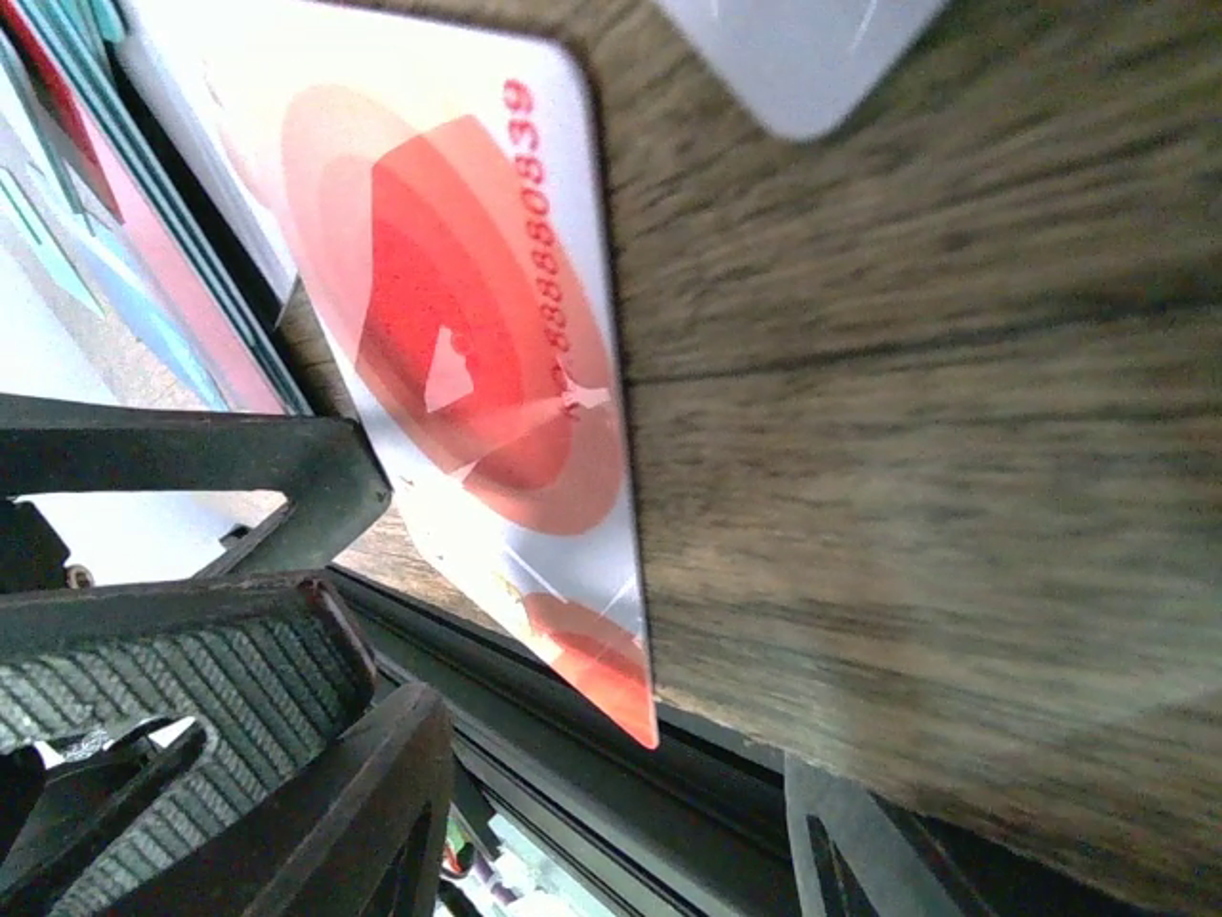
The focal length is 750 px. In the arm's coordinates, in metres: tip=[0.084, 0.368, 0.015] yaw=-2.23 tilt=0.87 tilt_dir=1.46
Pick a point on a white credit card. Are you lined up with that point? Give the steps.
White credit card: pixel (799, 62)
Where the gripper would land if it went straight down: (635, 712)
Error right in the picture ≈ 0.008 m
Error up in the picture ≈ 0.082 m
Picture right, in the arm's axes = (cos(yaw), sin(yaw)) = (cos(-2.23), sin(-2.23)) = (-0.612, -0.790)
Picture up, in the arm's axes = (-sin(yaw), cos(yaw)) = (0.790, -0.612)
Move = error right * picture right + error up * picture up = 0.008 * (-0.612, -0.790) + 0.082 * (0.790, -0.612) = (0.060, -0.057) m
Target = tip + move = (0.084, 0.368) + (0.060, -0.057) = (0.144, 0.311) m
Length of the move = sqrt(0.060^2 + (-0.057)^2) = 0.083 m
Lined up (within 0.02 m)? 0.083 >= 0.02, so no
